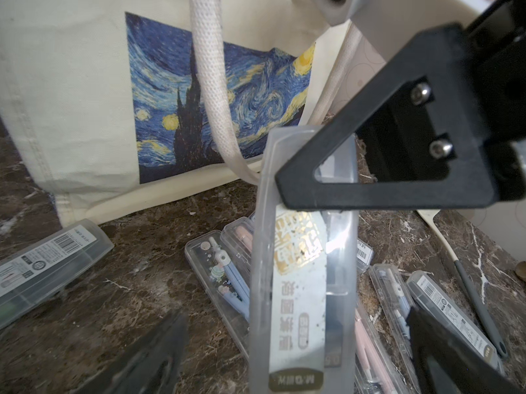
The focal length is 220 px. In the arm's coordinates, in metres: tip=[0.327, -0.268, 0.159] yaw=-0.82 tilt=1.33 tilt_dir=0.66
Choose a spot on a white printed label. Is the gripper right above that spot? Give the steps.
White printed label: pixel (457, 320)
Going straight down, the gripper lands at: (296, 321)
Gap right in the image ≈ 0.277 m
Gap up in the image ≈ 0.078 m
Image right, in the arm's axes = (cos(yaw), sin(yaw)) = (cos(-0.82), sin(-0.82)) = (0.682, -0.731)
Image up, in the arm's axes = (-sin(yaw), cos(yaw)) = (0.731, 0.682)
Move = gap right × image right + gap up × image up = 0.277 × (0.682, -0.731) + 0.078 × (0.731, 0.682) = (0.246, -0.149) m
Target = tip + move = (0.327, -0.268) + (0.246, -0.149) = (0.573, -0.417) m
Length of the move = √(0.246² + (-0.149)²) = 0.288 m
Lined up (within 0.02 m)? 0.288 ≥ 0.02, so no
